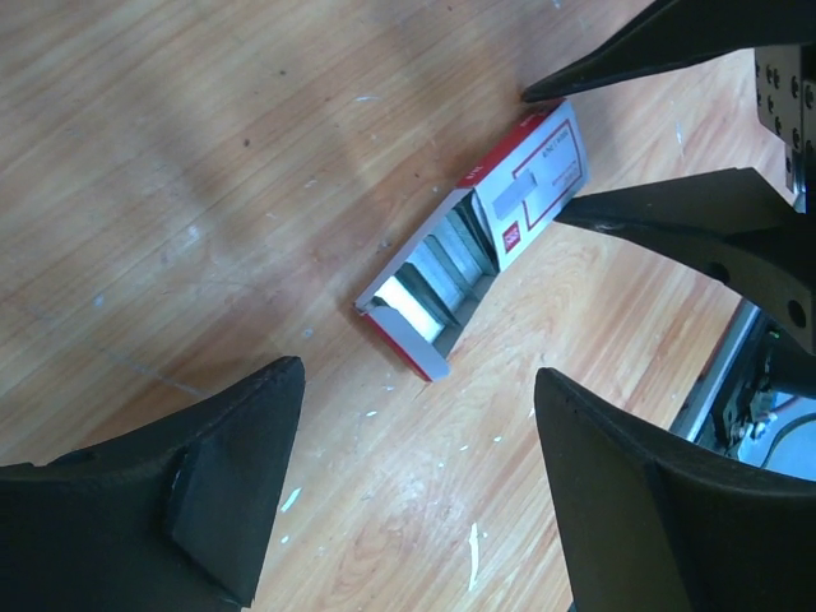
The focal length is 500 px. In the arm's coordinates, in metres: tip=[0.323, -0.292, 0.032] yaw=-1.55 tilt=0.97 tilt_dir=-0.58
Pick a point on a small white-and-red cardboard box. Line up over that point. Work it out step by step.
Small white-and-red cardboard box: at (421, 302)
Going straight down, the gripper lands at: (365, 356)
Offset right in the picture ≈ 0.018 m
Offset up in the picture ≈ 0.019 m
Picture right, in the arm's axes = (cos(yaw), sin(yaw)) = (cos(-1.55), sin(-1.55)) = (0.021, -1.000)
Picture up, in the arm's axes = (-sin(yaw), cos(yaw)) = (1.000, 0.021)
Move = offset right × picture right + offset up × picture up = 0.018 × (0.021, -1.000) + 0.019 × (1.000, 0.021) = (0.019, -0.018) m
New position = tip + move = (0.323, -0.292) + (0.019, -0.018) = (0.342, -0.310) m
Length of the move = √(0.019² + (-0.018)²) = 0.026 m
Already lined up (within 0.02 m)? 0.026 ≥ 0.02, so no
